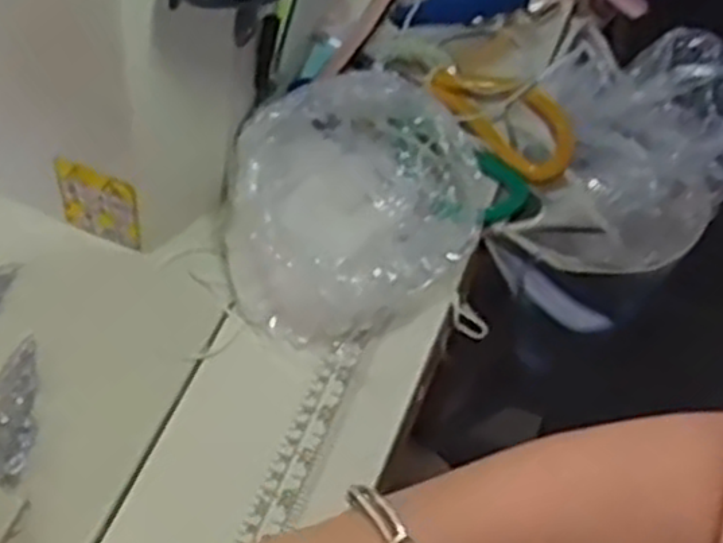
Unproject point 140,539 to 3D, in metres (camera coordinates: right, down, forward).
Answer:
(-0.122, 0.149, 0.535)

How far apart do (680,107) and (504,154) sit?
108mm

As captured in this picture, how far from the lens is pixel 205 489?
54.0cm

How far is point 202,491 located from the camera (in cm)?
54.0

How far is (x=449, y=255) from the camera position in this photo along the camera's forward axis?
53.1 centimetres

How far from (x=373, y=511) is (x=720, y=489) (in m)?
0.133

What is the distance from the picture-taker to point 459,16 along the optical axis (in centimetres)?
67.8

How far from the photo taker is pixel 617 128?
635mm

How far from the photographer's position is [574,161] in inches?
24.69

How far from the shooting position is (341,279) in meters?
0.498

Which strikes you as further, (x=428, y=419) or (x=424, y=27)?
(x=428, y=419)

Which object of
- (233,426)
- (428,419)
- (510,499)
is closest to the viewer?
(510,499)

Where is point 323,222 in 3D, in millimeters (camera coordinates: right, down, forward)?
(-21, -27, 550)

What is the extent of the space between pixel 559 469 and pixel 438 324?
19.2cm

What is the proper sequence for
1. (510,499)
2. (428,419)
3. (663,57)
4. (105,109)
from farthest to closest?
(428,419)
(663,57)
(105,109)
(510,499)

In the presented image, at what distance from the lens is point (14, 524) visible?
0.459 m

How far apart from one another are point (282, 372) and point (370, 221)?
3.89 inches

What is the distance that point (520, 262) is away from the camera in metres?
0.604

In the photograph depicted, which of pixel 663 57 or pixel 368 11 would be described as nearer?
pixel 663 57

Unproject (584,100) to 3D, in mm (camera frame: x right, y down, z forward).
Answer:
(138, -107, 634)

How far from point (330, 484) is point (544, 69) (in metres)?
0.319

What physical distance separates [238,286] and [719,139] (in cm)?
30.1

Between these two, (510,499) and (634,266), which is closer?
(510,499)
